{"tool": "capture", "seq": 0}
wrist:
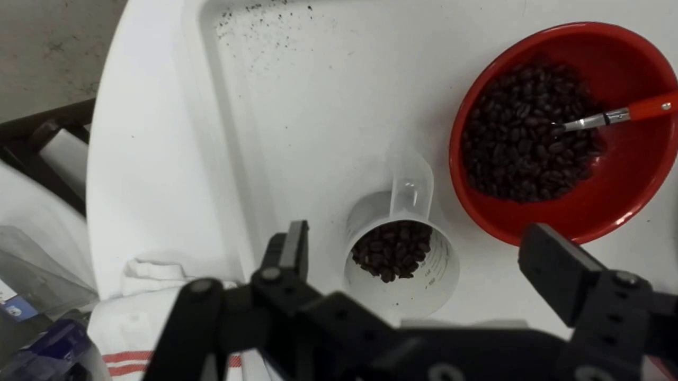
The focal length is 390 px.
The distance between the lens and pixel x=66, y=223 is 547 mm.
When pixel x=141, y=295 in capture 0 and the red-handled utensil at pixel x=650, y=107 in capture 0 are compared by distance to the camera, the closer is the red-handled utensil at pixel x=650, y=107 in capture 0.
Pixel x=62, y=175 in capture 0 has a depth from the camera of 662 mm.
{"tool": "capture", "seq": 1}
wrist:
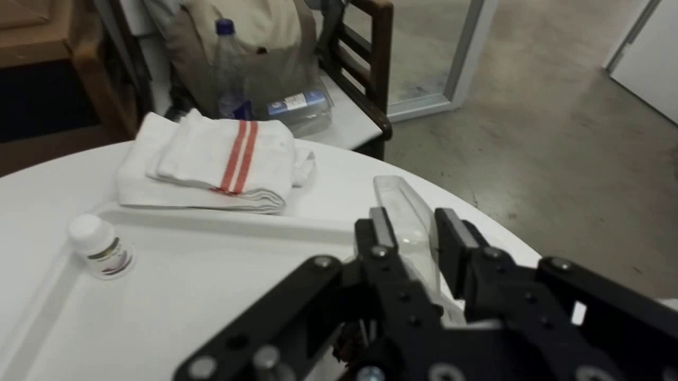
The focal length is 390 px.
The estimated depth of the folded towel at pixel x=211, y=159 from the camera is 446 mm.
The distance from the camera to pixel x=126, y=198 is 423 mm.
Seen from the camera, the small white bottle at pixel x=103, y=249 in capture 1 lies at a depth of 377 mm.
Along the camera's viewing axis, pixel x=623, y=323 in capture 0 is 91 mm out.
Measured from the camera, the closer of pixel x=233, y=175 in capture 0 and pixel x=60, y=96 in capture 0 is pixel x=233, y=175 in capture 0.
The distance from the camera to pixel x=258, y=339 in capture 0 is 116 mm.
